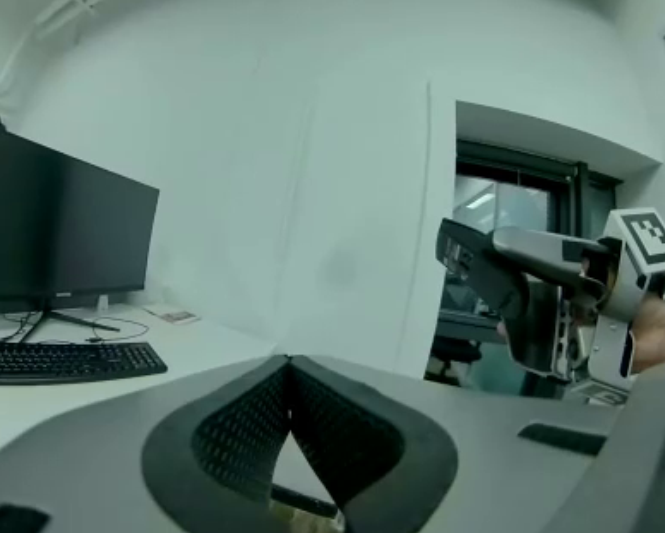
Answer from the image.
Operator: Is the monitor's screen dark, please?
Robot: Yes, it's dark.
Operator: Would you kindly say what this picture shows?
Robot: It shows a gripper's view of a white desk with a computer monitor and keyboard, with a second hand-held device on the right.
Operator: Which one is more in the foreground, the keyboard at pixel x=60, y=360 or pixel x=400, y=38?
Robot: The keyboard at pixel x=60, y=360.
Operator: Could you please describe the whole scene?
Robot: A gripper with dark, textured fingers is in the foreground, in a room with plain white walls. On the left, a monitor and a black keyboard sit on a white desk with some cables. On the right, a hand is holding another gripper-like device with a black-and-white marker on it, in front of a dark-framed window or door.
